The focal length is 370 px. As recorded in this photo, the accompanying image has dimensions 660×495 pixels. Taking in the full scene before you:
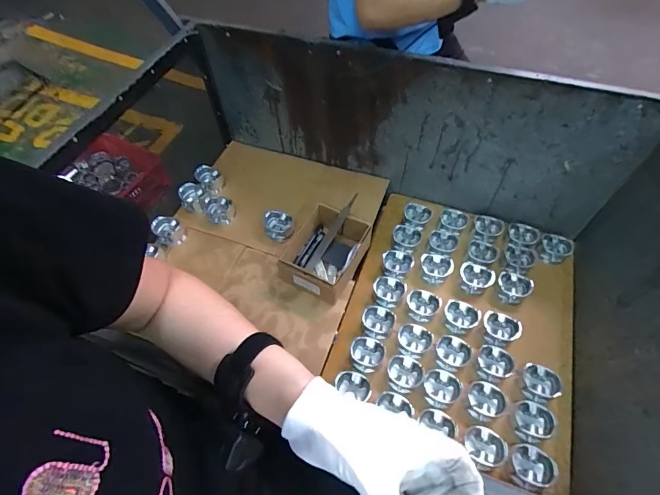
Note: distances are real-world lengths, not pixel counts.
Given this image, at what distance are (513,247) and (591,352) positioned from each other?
0.299 meters

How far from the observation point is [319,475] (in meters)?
0.468

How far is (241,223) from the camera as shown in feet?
3.484

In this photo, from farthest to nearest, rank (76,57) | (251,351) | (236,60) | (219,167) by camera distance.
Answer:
(76,57)
(219,167)
(236,60)
(251,351)

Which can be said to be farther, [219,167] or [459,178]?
[219,167]

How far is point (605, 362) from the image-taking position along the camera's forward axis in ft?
2.364

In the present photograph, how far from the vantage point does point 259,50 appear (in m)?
0.899

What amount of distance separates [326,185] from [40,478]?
99.6 cm

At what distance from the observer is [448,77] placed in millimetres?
790

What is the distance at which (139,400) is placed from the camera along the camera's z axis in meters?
0.355

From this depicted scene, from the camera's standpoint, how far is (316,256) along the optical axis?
35.65 inches

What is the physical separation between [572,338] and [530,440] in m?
0.272

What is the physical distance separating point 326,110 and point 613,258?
771mm

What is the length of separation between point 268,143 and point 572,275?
0.917 meters

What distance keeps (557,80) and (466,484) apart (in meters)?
0.751

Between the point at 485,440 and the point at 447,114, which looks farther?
the point at 447,114

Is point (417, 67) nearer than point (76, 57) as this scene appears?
Yes

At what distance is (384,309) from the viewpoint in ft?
2.870

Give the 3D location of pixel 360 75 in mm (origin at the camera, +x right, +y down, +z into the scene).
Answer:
(69, -391, 837)

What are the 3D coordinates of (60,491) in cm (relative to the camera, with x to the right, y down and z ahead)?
(-12.8, 11.6, 17.5)

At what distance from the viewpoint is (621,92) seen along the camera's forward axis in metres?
0.687

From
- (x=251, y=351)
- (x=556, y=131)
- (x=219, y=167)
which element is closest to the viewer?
(x=251, y=351)

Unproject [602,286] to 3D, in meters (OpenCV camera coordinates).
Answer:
(0.593, 0.085, 0.803)
